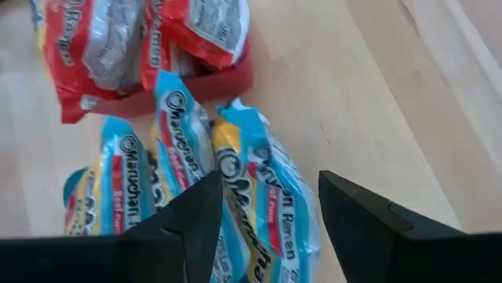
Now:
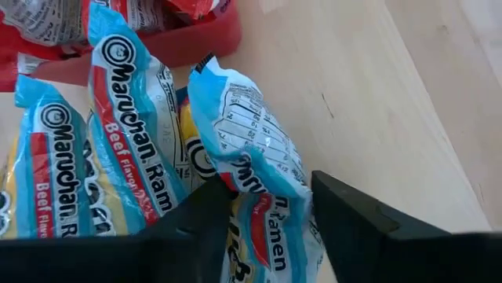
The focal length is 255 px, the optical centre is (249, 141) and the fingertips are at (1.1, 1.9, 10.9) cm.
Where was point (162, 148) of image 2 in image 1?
[203, 165]
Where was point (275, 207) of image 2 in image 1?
[283, 207]
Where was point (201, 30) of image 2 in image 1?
[224, 77]
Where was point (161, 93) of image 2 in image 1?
[201, 126]
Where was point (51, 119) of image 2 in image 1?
[126, 146]
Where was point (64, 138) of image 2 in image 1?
[132, 160]
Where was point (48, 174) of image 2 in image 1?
[122, 185]
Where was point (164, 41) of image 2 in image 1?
[195, 84]
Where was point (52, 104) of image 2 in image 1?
[126, 136]
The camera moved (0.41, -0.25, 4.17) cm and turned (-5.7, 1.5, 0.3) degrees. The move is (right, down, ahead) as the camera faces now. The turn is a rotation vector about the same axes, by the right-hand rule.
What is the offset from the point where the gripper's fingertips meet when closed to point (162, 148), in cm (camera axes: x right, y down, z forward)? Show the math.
In image 1: (203, 165)
Lens distortion: small
Without the rotation = (203, 165) rotated by (5.7, -1.5, -0.3) degrees = (196, 140)
Parallax in x = 196 - 162 = 34 px
Pixels from centre = 196 - 249 = -53 px
Depth = (focal length * move right - pixels from centre * move ahead) / parallax = (255 * 0.41 - (-53) * 4.17) / 34 = (104.55 - (-221.01)) / 34 = 325.56 / 34 = 9.6 cm
Right of the camera = (x - centre x) * depth / focal length = (162 - 249) * 9.6 / 255 = -3.3 cm
Down from the camera = (y - centre y) * depth / focal length = (148 - 141) * 9.6 / 255 = 0.3 cm
Offset = (right, down, depth) - fingertips = (-3.3, 0.3, 9.6) - (1.1, 1.9, 10.9) = (-4.4, -1.6, -1.3) cm
Would closing now pinch that exact spot? no
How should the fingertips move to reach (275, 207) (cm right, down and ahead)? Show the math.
In image 1: (283, 207)
Lens distortion: small
Without the rotation = (283, 207) rotated by (5.7, -1.5, -0.3) degrees = (276, 180)
Parallax in y = 180 - 207 = -27 px
Pixels from centre = 180 - 141 = 39 px
Depth = (focal length * move down - pixels from centre * move ahead) / parallax = (255 * (-0.25) - 39 * 4.17) / (-27) = (-63.75 - 162.63) / (-27) = -226.38 / (-27) = 8.4 cm
Right of the camera = (x - centre x) * depth / focal length = (275 - 249) * 8.4 / 255 = 0.9 cm
Down from the camera = (y - centre y) * depth / focal length = (207 - 141) * 8.4 / 255 = 2.2 cm
Offset = (right, down, depth) - fingertips = (0.9, 2.2, 8.4) - (1.1, 1.9, 10.9) = (-0.2, 0.3, -2.5) cm
Would closing now pinch that exact spot? yes
